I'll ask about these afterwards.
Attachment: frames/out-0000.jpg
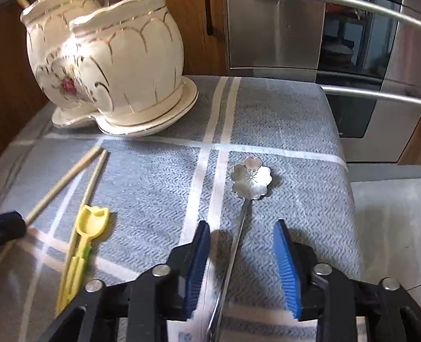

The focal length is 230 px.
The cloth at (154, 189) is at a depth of 159 millimetres.
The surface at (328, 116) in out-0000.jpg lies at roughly 194 millimetres from the camera.
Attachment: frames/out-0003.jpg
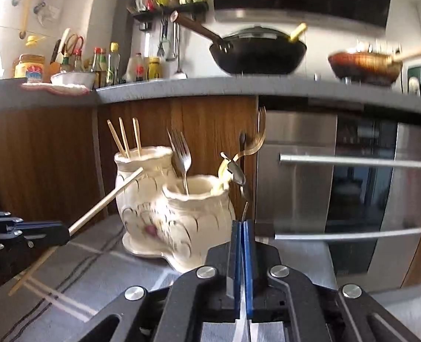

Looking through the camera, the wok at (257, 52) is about 638 millimetres away.
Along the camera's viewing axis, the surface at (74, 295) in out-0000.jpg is 104 millimetres out.
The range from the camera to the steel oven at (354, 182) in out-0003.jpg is 515 millimetres.
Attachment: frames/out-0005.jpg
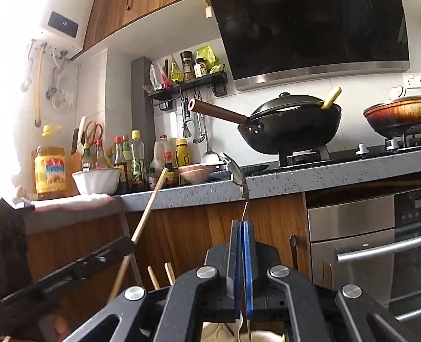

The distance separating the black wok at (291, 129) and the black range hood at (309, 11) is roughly 602 millimetres.
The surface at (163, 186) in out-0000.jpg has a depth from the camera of 159 millimetres.
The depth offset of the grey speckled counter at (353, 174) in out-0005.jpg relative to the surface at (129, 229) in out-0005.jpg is -226 millimetres.
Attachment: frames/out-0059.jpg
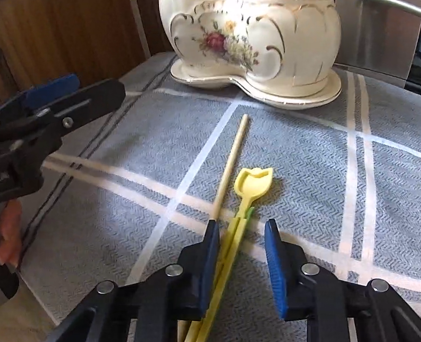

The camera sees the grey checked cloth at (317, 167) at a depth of 149 millimetres.
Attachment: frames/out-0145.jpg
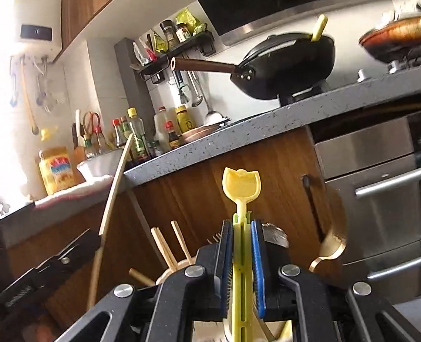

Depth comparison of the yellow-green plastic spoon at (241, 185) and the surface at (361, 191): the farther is the surface at (361, 191).
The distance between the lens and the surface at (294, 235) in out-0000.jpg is 121 millimetres.
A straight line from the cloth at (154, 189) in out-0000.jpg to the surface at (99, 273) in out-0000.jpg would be 70 millimetres long.
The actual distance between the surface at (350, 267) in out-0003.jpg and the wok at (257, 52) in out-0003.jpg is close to 746 millimetres.
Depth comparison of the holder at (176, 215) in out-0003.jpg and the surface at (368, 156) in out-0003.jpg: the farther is the surface at (368, 156) in out-0003.jpg.
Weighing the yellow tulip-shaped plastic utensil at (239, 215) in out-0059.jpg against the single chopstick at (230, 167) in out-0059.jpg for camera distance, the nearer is the yellow tulip-shaped plastic utensil.
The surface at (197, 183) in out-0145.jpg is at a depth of 515 millimetres.
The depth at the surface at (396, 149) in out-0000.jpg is 571 millimetres.
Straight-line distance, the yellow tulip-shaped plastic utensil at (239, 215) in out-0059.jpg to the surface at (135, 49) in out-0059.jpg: 568 millimetres.
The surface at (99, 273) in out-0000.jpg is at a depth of 119 millimetres.
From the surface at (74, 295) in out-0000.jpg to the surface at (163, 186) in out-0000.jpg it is 98 millimetres.
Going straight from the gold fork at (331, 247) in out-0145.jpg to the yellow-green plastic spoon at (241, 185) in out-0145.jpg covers 91 millimetres.
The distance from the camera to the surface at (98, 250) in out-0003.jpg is 328 millimetres.
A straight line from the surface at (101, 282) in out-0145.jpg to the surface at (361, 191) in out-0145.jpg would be 567 millimetres long.
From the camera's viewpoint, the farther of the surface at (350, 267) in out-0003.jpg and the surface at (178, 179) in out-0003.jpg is the surface at (350, 267) in out-0003.jpg.
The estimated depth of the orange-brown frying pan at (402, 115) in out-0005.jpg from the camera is 507 millimetres.
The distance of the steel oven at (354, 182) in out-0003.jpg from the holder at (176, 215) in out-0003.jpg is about 495 millimetres.
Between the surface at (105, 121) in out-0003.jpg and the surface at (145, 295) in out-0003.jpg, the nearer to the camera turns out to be the surface at (145, 295) in out-0003.jpg.
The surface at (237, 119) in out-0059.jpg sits 197 millimetres from the camera.
